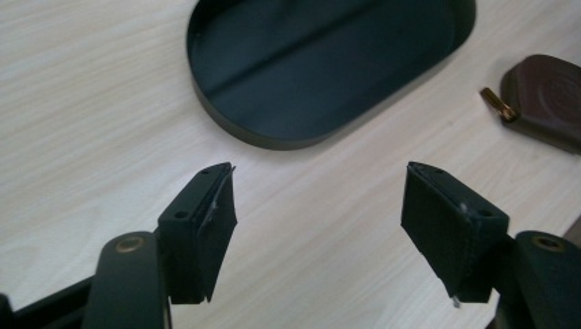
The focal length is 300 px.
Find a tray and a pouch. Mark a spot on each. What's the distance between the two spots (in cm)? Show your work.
Tray: pixel (322, 67), depth ≈ 27.0 cm
Pouch: pixel (548, 99), depth ≈ 28.7 cm
Gap across the image ≈ 22.3 cm
Depth gap = 28.7 − 27.0 = 1.7 cm
Straight-line distance = √(gap across the image² + depth gap²) = √(22.3² + 1.7²) = 22.4 cm
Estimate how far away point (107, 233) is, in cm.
20.3
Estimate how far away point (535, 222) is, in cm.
28.1
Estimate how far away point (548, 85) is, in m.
0.291
